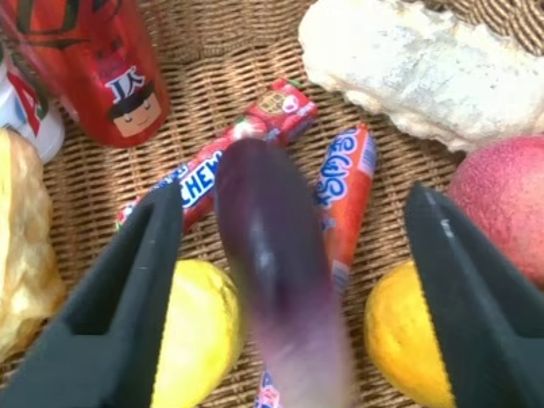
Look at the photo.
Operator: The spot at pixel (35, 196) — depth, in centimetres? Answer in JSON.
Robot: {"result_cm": 20}
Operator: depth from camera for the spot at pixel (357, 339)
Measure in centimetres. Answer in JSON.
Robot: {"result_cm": 23}
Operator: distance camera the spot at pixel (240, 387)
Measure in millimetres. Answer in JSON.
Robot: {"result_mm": 220}
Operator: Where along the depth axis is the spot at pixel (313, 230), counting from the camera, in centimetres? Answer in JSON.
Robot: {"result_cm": 20}
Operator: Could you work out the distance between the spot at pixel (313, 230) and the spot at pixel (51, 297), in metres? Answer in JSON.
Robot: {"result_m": 0.12}
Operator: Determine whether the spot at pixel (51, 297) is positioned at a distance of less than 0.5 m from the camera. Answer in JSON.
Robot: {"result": true}
